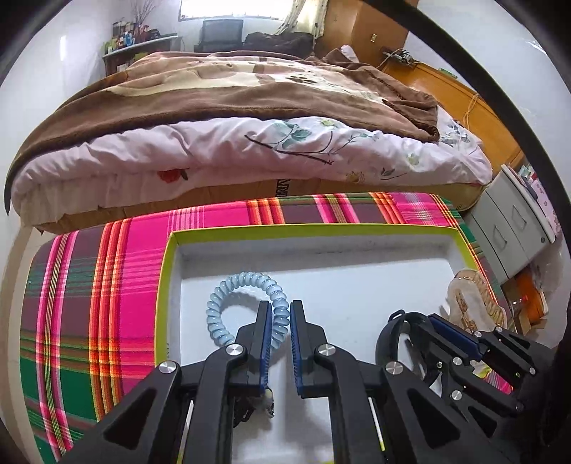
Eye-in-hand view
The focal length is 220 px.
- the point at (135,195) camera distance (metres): 0.390
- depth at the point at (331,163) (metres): 0.443
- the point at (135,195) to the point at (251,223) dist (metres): 0.372
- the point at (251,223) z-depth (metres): 0.185
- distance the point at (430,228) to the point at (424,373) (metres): 0.134
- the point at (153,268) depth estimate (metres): 0.147
